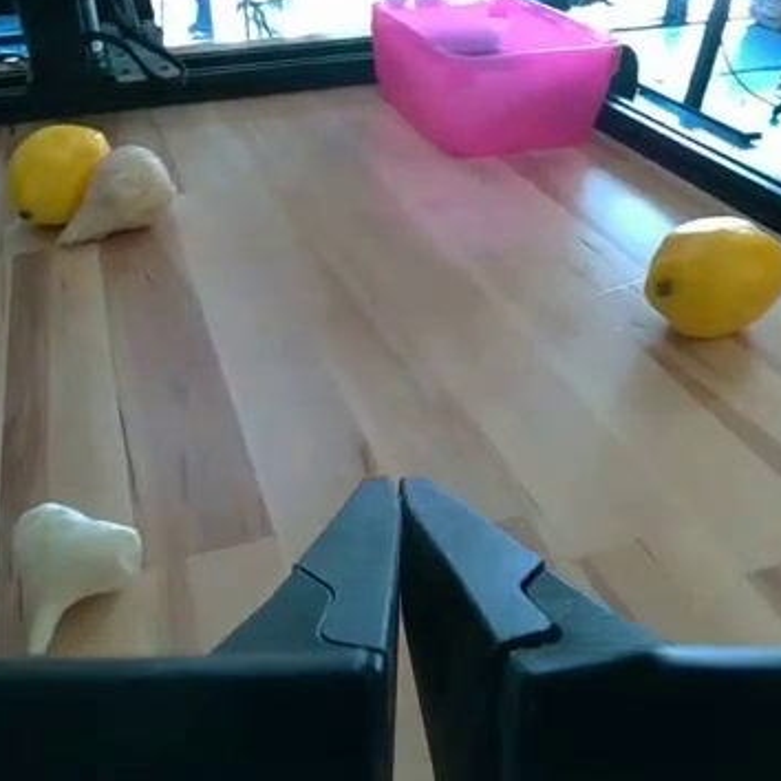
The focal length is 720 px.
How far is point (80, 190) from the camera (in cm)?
38.8
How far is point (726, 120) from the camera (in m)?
3.08
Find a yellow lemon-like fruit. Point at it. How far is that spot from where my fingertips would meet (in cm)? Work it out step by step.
Where the fingertips would meet: pixel (411, 509), depth ≈ 10.9 cm
Yellow lemon-like fruit: pixel (715, 281), depth ≈ 29.4 cm
Forward = object depth - fingertip depth = 29.4 - 10.9 = 18.5 cm
Right of the fingertips ≈ 14.4 cm
Down from the fingertips ≈ -6.2 cm
Straight-line distance = √(forward² + right² + down²) = √(18.5² + 14.4² + (-6.2)²) = 24.2 cm
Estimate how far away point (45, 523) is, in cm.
20.2
